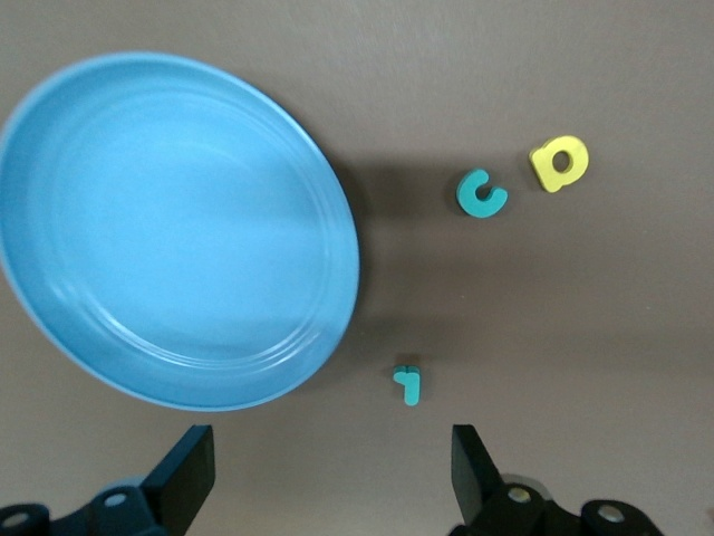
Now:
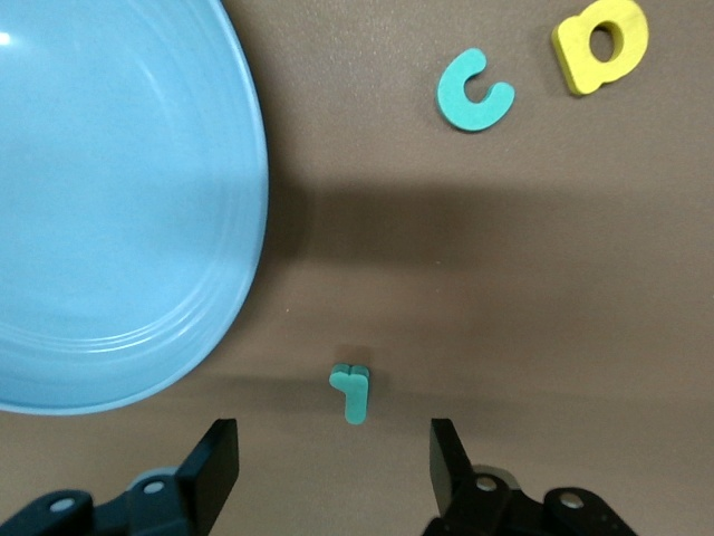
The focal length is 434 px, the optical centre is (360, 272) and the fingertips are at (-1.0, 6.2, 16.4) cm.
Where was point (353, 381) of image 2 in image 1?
[409, 377]
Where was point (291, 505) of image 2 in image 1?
[366, 464]
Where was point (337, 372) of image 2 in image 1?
[398, 371]
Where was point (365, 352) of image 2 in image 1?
[416, 357]
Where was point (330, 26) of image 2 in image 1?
[385, 152]
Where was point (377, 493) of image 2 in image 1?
[428, 453]
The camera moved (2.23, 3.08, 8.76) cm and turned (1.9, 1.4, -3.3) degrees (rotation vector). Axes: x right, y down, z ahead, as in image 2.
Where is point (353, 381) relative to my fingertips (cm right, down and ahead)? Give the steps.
In image 1: (409, 377)
Lens distortion: small
Corrected for the turn = (409, 377) rotated by (-1.9, -1.4, 3.3) degrees = (392, 394)
Disparity in x = 392 − 353 = 39 px
Pixels from centre = 392 − 360 = 32 px
Depth = (focal length × move right − pixels from centre × move ahead) ÷ disparity = (434 × 2.23 − 32 × 8.76) ÷ 39 = (967.82 − 280.32) ÷ 39 = 687.5 ÷ 39 = 17.6 cm
Right of the camera = (x − centre x) × depth ÷ focal length = (353 − 360) × 17.6 ÷ 434 = -0.3 cm
Down from the camera = (y − centre y) × depth ÷ focal length = (381 − 272) × 17.6 ÷ 434 = 4.4 cm
Offset = (right, down, depth) − fingertips = (-0.3, 4.4, 17.6) − (-1.0, 6.2, 16.4) = (0.7, -1.8, 1.2) cm
Between the fingers? maybe
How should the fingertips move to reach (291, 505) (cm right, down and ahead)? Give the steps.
In image 1: (366, 464)
Lens distortion: small
Corrected for the turn = (366, 464) rotated by (-1.9, -1.4, 3.3) degrees = (344, 481)
Disparity in x = 344 − 291 = 53 px
Pixels from centre = 344 − 360 = -16 px
Depth = (focal length × move right − pixels from centre × move ahead) ÷ disparity = (434 × 2.23 − (-16) × 8.76) ÷ 53 = (967.82 − (-140.16)) ÷ 53 = 1107.98 ÷ 53 = 20.9 cm
Right of the camera = (x − centre x) × depth ÷ focal length = (291 − 360) × 20.9 ÷ 434 = -3.3 cm
Down from the camera = (y − centre y) × depth ÷ focal length = (505 − 272) × 20.9 ÷ 434 = 11.2 cm
Offset = (right, down, depth) − fingertips = (-3.3, 11.2, 20.9) − (-1.0, 6.2, 16.4) = (-2.3, 5.0, 4.5) cm
Between the fingers? no
